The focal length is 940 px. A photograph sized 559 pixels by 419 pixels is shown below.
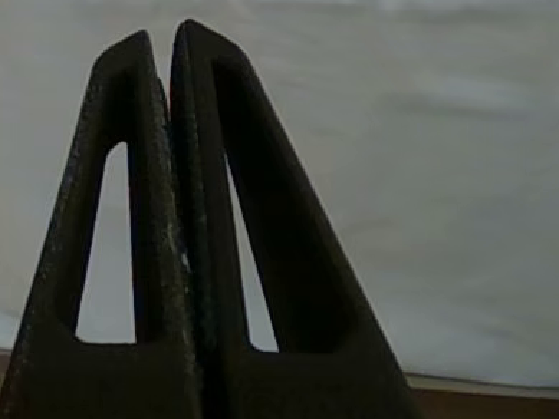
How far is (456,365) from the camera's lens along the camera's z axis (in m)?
0.516

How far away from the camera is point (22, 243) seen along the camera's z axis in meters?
0.464

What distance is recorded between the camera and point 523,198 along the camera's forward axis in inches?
18.07

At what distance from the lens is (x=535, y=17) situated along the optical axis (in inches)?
16.20

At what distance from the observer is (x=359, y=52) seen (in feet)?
1.365

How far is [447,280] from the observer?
489 mm

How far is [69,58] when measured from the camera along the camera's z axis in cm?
40.7

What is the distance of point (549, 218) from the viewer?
0.465m
